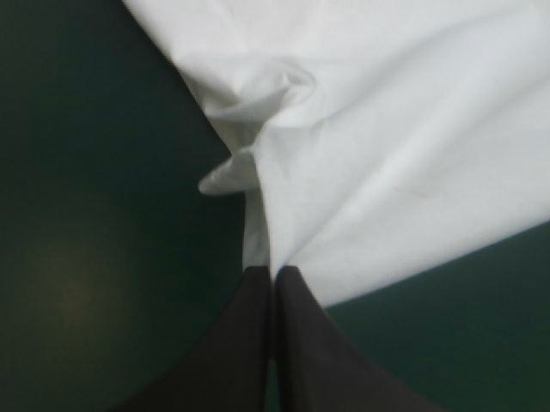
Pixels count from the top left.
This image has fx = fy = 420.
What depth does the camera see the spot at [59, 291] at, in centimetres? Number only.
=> 25.1
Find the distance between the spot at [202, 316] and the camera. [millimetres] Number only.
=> 256
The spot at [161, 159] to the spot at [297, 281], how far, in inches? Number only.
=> 6.8
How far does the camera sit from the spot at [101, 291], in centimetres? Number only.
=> 25.2
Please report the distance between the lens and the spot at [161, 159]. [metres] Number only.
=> 0.255
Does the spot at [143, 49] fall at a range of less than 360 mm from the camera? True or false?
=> True.
